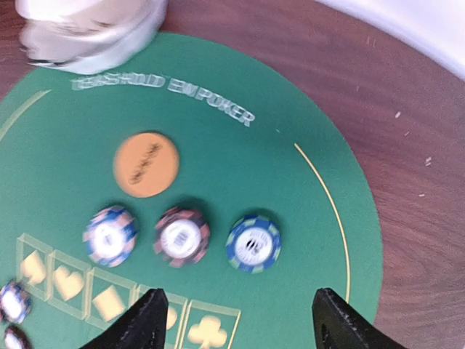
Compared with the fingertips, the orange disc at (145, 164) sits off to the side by 7 cm to the left.
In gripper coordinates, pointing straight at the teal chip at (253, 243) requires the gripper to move down.
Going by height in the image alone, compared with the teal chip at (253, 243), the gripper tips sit lower.
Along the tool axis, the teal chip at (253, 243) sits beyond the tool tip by 8 cm.
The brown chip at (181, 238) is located 9 cm from the end effector's fingertips.
